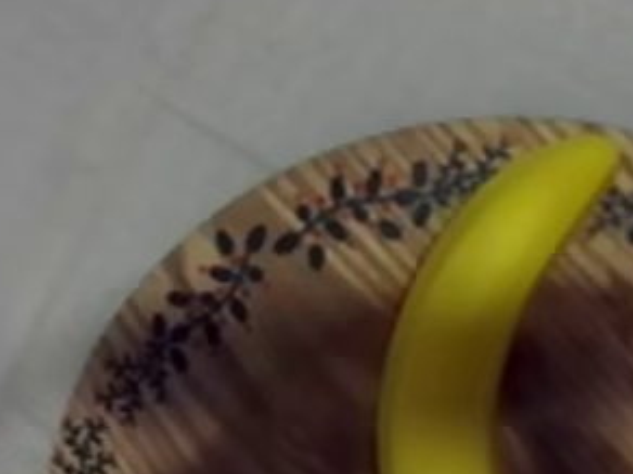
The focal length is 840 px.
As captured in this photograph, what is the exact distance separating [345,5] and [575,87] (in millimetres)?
88

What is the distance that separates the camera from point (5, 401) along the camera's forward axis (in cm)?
32.0

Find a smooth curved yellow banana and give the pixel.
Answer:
(471, 382)

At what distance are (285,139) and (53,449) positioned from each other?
145 millimetres

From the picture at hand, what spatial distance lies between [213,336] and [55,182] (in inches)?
3.72

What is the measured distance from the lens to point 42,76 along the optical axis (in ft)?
1.083

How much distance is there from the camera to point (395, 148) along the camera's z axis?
0.923 ft

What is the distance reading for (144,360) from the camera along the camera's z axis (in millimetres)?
295

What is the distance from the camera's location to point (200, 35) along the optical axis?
1.029 feet

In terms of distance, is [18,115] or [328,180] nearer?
[328,180]

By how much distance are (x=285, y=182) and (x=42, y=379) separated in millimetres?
126

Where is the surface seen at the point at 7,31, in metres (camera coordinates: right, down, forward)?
(-0.135, -0.088, 0.336)

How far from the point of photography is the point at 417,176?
0.279 metres

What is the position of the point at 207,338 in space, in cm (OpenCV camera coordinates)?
(-3.9, 3.5, 29.1)

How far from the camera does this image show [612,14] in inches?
10.79

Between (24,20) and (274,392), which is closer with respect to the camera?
(274,392)

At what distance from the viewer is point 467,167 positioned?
27.4 cm
